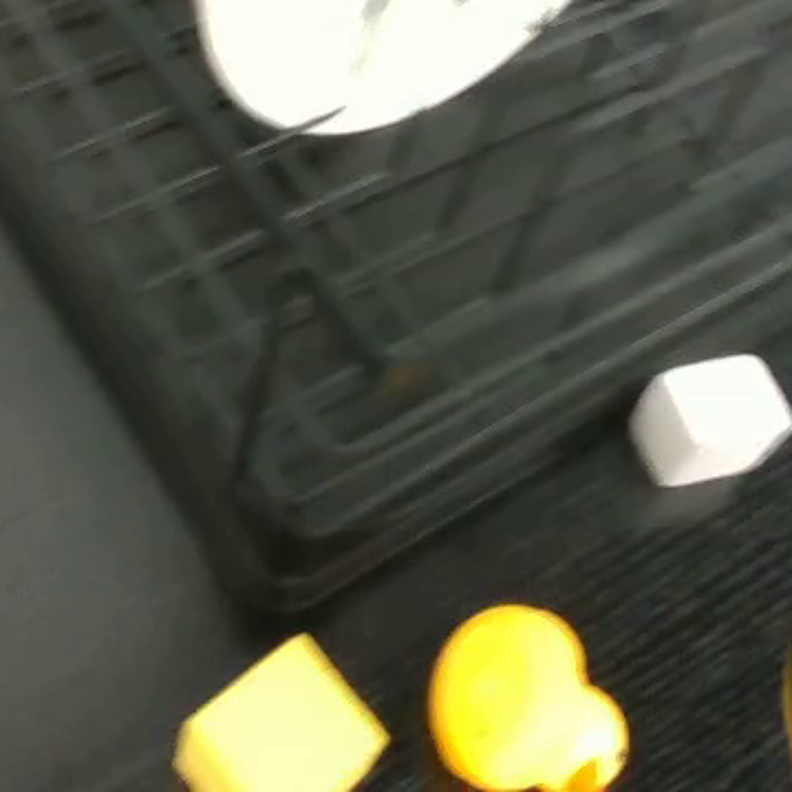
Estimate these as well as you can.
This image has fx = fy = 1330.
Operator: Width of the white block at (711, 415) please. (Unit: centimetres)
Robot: 5.1 cm
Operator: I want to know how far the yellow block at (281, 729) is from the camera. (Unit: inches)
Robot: 13.4 in
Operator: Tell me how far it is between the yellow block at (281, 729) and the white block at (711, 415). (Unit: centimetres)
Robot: 17.6 cm
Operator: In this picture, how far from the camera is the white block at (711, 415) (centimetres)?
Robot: 43.4 cm
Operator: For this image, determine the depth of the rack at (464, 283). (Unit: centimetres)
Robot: 47.6 cm
